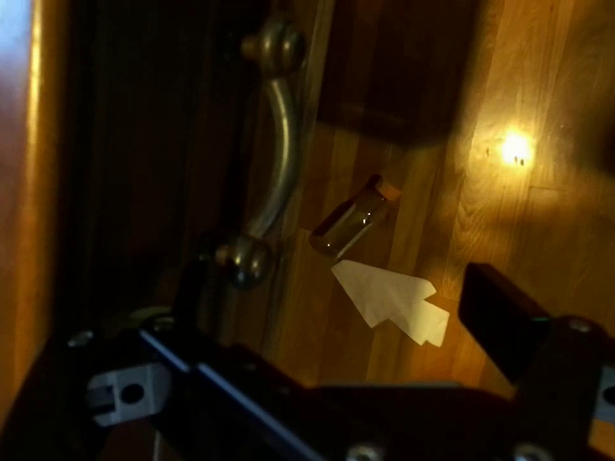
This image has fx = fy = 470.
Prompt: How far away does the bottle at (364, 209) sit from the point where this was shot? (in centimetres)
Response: ~93.4 cm.

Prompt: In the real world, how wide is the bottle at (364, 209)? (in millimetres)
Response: ~75 mm.

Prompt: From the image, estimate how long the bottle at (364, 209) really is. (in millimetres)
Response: ~207 mm.

